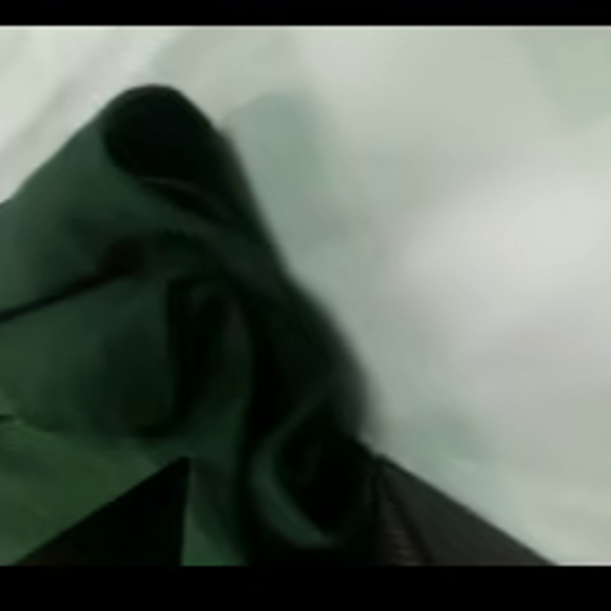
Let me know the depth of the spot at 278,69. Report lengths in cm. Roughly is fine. 15 cm.
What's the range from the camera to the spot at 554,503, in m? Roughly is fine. 0.15 m.
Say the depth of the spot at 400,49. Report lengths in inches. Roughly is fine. 5 in.
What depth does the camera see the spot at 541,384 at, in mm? 139 mm.
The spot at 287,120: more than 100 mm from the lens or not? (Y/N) Y.
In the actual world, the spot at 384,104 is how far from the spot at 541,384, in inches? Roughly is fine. 2 in.
